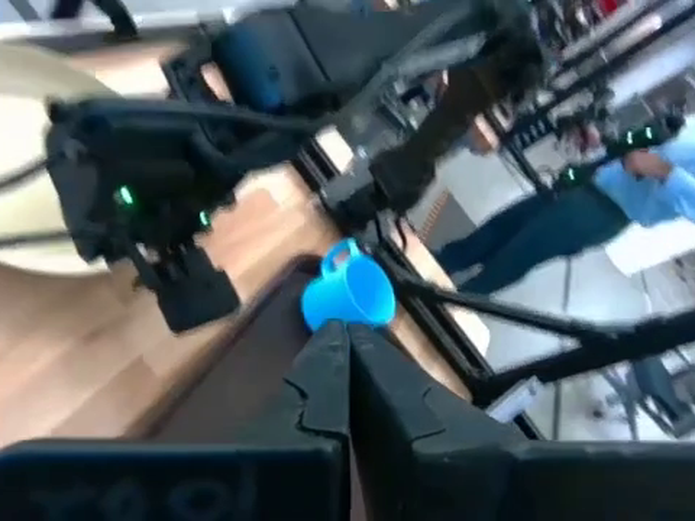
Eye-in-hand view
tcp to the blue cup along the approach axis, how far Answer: 39.8 cm
